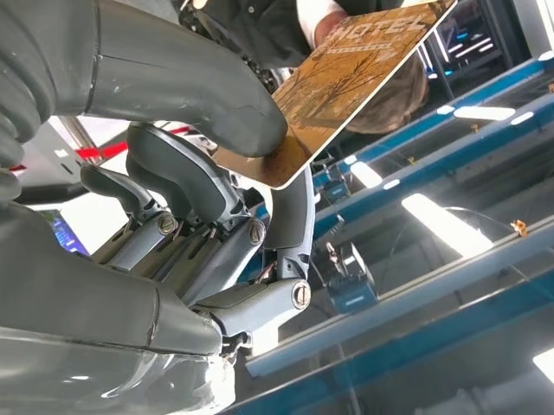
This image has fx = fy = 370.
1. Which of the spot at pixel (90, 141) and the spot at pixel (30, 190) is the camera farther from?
spot at pixel (90, 141)
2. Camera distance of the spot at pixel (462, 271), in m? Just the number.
2.44
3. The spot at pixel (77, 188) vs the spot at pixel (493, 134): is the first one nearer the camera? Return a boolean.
true
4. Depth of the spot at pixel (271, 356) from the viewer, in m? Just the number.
2.50
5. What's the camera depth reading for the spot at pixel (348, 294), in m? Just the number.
2.26
